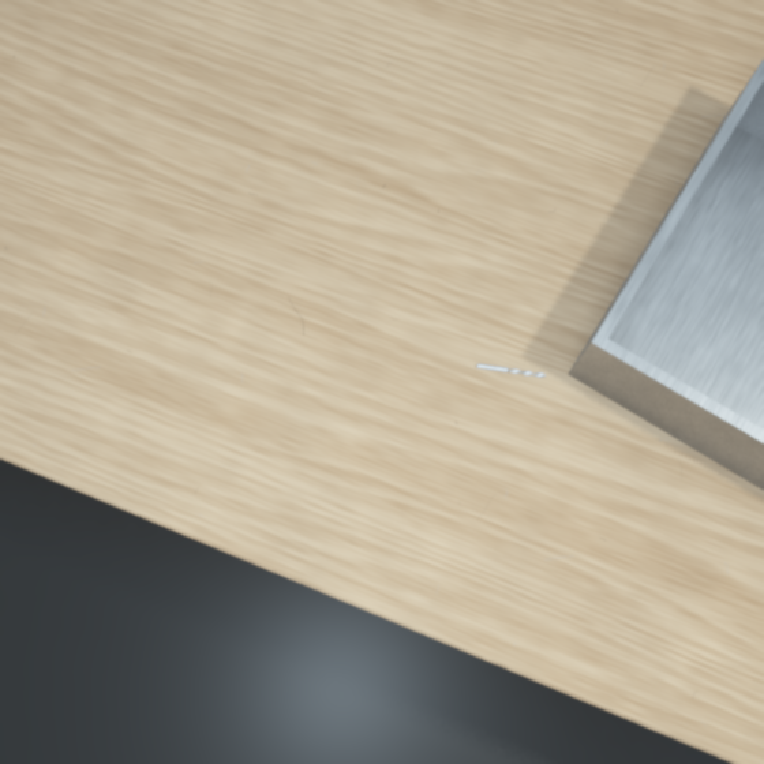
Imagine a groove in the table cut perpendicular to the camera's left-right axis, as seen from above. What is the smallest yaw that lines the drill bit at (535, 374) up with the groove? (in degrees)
78

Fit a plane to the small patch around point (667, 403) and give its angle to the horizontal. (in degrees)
90

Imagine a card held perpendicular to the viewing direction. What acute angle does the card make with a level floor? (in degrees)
14

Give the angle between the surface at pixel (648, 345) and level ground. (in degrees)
0

